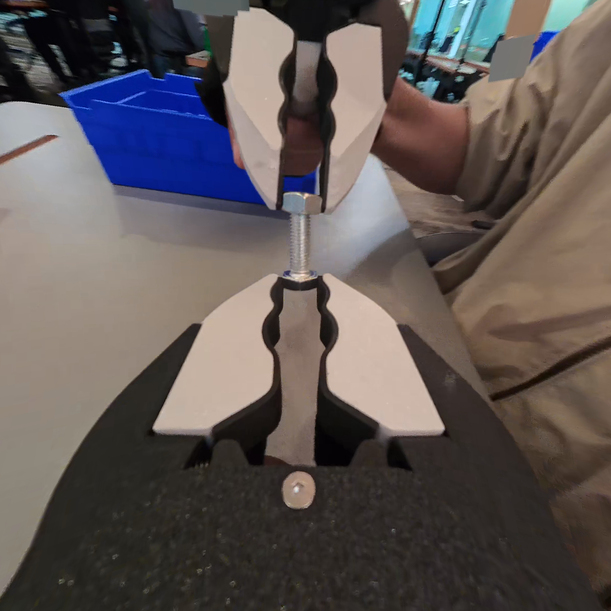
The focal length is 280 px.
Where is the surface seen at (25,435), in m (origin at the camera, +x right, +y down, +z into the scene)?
(-0.169, 0.077, 0.168)

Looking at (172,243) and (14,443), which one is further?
(172,243)

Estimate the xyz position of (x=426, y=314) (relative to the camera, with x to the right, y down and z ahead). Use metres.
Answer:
(0.123, 0.008, 0.284)

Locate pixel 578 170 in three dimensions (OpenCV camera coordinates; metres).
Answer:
(0.222, -0.111, 0.224)

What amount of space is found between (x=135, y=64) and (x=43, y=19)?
1082 millimetres

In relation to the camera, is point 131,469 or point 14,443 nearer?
point 131,469

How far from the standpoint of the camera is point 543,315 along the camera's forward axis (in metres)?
0.241

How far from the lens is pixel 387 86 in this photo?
0.390 feet

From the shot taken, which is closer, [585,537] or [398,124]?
[585,537]

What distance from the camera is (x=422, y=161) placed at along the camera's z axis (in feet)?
0.930

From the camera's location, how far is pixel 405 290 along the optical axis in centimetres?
30.5

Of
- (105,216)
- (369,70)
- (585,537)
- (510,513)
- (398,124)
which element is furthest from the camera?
(105,216)

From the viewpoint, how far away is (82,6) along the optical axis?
232.8 cm

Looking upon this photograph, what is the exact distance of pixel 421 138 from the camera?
0.267 m

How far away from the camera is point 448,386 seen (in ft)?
0.242

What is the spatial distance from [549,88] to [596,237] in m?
0.153

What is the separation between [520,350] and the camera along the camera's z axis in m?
0.259

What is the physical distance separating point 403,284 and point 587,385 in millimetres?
166

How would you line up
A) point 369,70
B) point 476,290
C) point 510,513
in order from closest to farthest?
1. point 510,513
2. point 369,70
3. point 476,290

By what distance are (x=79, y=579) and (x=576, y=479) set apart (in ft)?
0.974

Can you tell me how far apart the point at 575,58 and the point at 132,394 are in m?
0.411

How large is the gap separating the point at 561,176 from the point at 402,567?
1.013ft

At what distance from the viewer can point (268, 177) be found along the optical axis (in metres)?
0.110
